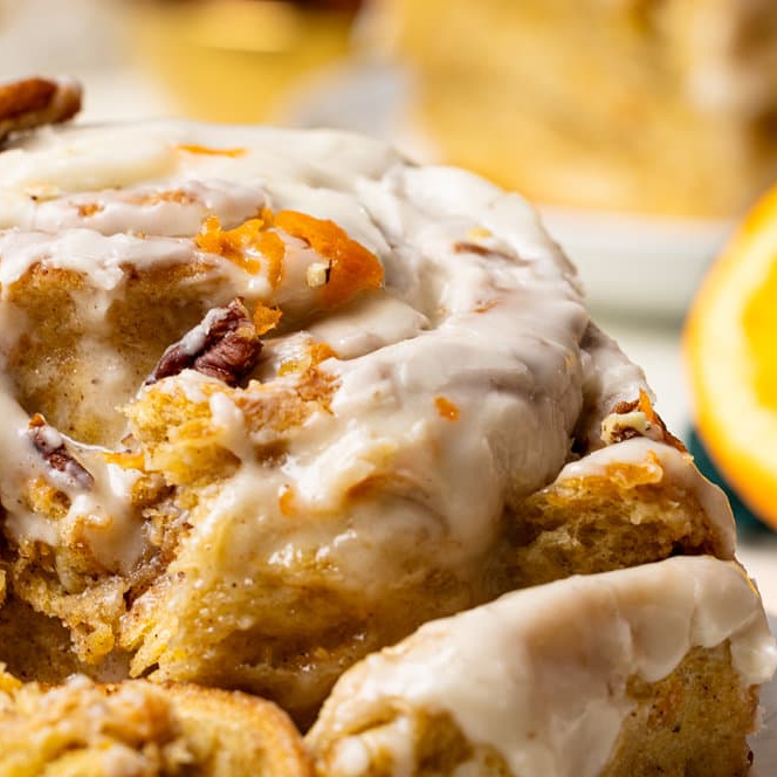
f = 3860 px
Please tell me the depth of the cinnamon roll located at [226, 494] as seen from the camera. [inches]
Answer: 13.3 in
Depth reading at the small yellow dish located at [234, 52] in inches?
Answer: 29.3 in
